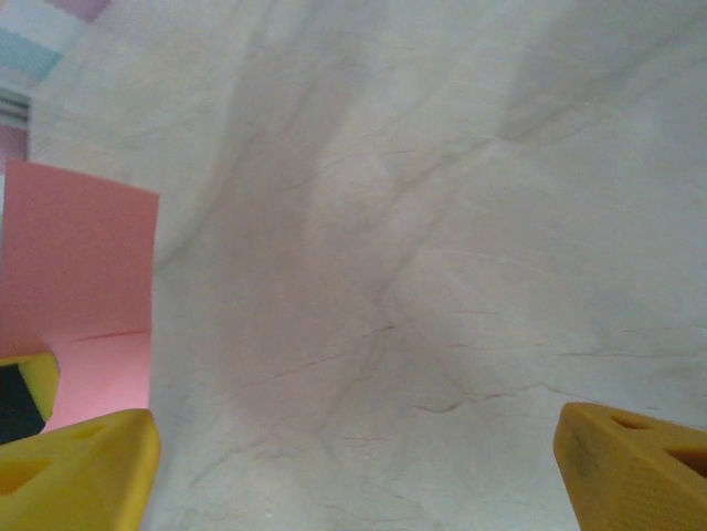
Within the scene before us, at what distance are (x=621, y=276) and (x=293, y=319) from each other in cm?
19.1

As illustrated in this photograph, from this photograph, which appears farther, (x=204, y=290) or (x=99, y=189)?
(x=204, y=290)

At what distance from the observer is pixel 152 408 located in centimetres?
38.7

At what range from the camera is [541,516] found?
0.191 m

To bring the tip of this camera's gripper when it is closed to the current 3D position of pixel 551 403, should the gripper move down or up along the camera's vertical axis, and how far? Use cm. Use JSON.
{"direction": "down", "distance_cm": 2.6}

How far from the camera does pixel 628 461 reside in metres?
0.070

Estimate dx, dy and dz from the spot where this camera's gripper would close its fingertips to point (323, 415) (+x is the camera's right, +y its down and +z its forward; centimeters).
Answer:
(-1.7, 5.7, 17.7)

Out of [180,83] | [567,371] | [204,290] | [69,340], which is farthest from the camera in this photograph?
[180,83]

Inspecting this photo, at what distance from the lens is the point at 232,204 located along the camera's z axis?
1.122ft

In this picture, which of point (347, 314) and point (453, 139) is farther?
point (347, 314)

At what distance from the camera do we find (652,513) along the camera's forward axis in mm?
65

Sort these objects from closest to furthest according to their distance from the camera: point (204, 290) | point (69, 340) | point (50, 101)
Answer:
point (69, 340) → point (204, 290) → point (50, 101)

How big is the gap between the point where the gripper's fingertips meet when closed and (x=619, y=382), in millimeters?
140

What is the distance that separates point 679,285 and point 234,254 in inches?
10.81

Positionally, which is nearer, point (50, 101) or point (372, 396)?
point (372, 396)

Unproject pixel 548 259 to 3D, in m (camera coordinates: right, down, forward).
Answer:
(0.092, -0.004, 0.199)

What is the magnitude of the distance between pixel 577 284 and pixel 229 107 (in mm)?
294

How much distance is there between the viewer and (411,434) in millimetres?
233

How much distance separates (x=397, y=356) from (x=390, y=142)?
0.125 metres

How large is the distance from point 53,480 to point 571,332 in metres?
0.191

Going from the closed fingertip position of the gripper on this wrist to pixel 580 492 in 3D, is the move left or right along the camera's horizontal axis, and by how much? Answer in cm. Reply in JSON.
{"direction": "right", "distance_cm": 4.4}

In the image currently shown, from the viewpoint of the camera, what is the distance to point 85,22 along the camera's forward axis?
56.2 cm

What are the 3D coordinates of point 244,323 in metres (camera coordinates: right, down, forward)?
(-0.077, 0.042, 0.322)

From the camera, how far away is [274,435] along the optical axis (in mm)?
294

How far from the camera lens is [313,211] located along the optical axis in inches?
11.41

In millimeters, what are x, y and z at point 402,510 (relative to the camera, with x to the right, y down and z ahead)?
(29, 131, 232)

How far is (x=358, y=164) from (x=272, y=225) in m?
0.081
